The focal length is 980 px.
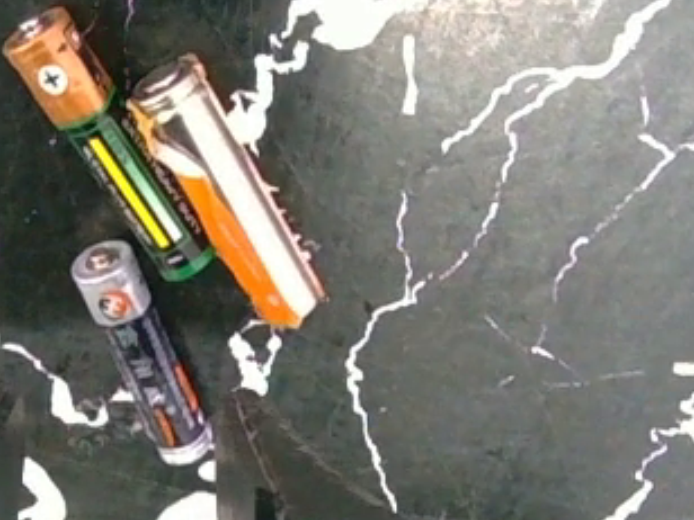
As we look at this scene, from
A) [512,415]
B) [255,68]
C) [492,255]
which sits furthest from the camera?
[512,415]

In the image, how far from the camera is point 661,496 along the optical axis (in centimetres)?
19.4

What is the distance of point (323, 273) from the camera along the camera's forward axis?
0.514 ft

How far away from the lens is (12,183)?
142mm

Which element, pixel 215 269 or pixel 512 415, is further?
pixel 512 415

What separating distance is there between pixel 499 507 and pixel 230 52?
0.346ft

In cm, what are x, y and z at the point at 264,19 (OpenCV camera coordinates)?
(-1.1, -3.2, 13.1)

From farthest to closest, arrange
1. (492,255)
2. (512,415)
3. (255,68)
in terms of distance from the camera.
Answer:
1. (512,415)
2. (492,255)
3. (255,68)

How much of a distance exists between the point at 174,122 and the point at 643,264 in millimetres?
77

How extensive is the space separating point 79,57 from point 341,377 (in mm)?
74

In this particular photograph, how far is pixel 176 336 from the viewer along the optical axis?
6.36 inches

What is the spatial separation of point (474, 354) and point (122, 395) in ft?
0.198

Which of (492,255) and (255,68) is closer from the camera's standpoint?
(255,68)

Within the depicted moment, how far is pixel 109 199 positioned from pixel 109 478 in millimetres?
63

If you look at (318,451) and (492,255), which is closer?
(492,255)

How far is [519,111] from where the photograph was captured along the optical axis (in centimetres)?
14.4

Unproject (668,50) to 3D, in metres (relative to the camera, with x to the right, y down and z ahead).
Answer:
(0.041, -0.028, 0.141)

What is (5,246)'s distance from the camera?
0.485ft

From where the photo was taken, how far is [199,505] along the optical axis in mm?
186

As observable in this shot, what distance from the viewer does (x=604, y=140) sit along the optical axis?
0.148m

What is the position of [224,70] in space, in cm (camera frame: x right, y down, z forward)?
(-1.7, -2.6, 13.5)

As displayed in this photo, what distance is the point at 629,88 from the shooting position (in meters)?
0.143

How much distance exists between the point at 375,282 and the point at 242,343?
0.081 ft
